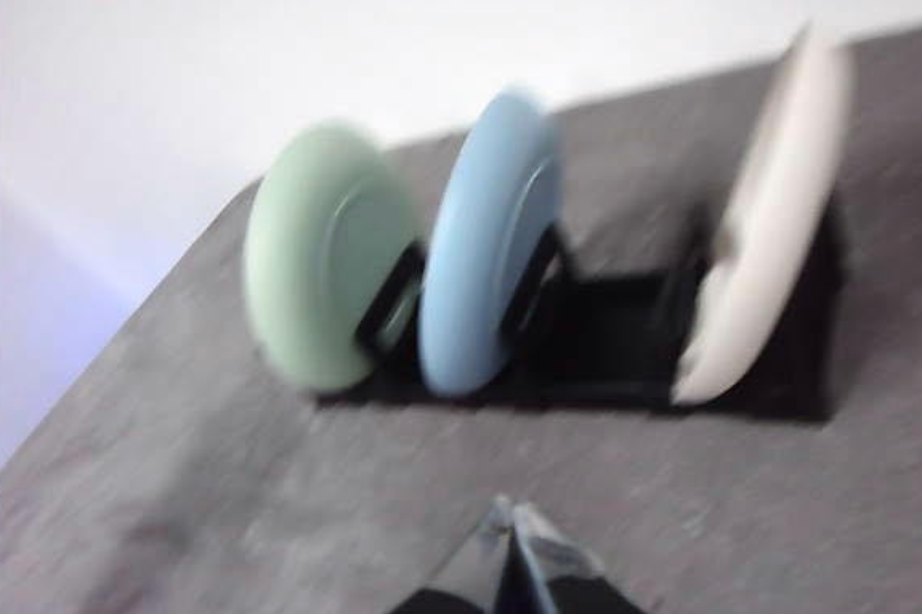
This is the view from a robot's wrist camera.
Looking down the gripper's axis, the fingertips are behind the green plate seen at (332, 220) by 0.365m.
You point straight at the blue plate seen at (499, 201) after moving 0.007m left and 0.025m up.
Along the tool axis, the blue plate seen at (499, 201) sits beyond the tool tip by 0.269m.
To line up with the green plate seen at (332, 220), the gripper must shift left.
